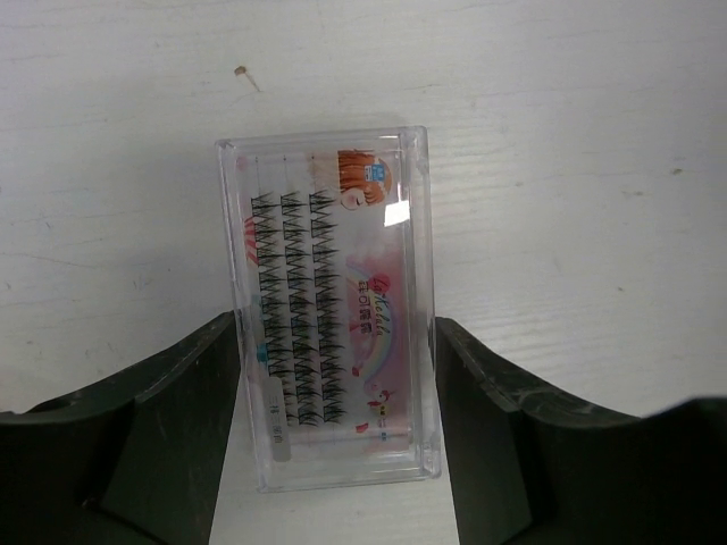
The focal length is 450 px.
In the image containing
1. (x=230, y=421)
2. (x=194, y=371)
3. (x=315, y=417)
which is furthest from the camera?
(x=315, y=417)

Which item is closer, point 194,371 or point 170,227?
point 194,371

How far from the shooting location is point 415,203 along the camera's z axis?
0.145 metres

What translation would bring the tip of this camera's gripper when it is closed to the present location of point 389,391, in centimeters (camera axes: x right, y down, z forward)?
(1.7, 2.3, 0.5)

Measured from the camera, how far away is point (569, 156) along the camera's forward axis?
15.1cm

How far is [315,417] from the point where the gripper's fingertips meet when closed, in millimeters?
33

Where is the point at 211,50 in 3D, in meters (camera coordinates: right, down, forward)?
(-0.045, -0.071, 0.138)

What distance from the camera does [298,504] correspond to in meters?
0.169

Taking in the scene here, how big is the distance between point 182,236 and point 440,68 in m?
0.101

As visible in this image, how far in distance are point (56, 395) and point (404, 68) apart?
16.4cm

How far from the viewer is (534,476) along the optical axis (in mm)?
63

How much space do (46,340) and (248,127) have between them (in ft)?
0.331

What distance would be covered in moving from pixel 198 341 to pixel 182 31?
96 millimetres

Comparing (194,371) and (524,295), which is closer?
(194,371)

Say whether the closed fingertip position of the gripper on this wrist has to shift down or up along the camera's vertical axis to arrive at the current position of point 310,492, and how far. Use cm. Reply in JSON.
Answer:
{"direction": "down", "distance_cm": 6.5}

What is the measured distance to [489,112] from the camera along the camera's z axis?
14.7cm

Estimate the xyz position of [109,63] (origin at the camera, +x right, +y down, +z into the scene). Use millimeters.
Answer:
(-76, -67, 137)

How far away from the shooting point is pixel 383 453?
15.8 cm

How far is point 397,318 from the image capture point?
0.150m

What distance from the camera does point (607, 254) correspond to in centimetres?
15.8

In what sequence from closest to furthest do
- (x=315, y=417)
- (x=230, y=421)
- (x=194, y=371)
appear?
1. (x=194, y=371)
2. (x=230, y=421)
3. (x=315, y=417)

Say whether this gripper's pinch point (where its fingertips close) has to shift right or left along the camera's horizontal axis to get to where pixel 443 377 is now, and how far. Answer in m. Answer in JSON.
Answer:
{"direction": "right", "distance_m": 0.031}

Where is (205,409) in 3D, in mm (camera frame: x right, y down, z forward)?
(-37, 33, 109)

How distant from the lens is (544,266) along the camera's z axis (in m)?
0.157

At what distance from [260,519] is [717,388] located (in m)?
0.182

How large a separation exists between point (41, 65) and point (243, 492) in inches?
6.28
